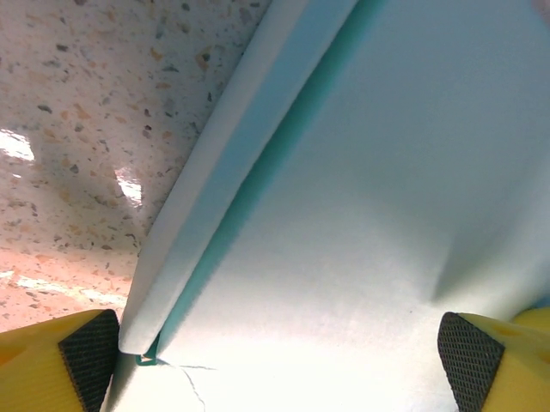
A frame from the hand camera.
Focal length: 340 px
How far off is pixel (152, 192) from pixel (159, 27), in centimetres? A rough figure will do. 5 centimetres
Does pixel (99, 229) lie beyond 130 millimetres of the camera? nope
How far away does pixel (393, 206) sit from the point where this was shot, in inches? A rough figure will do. 3 inches
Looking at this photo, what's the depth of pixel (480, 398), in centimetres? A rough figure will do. 8 centimetres
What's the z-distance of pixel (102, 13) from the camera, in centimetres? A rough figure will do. 8 centimetres
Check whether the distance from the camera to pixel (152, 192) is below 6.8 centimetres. nope
